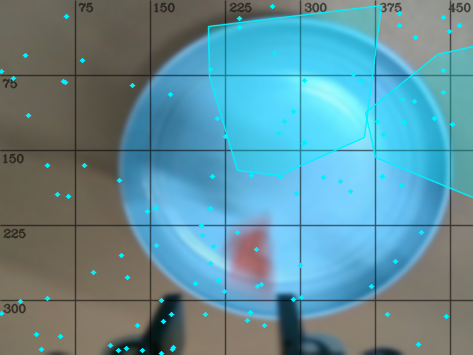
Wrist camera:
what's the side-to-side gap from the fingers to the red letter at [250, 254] Right: 0.9 cm
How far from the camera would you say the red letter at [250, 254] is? 27.7 cm
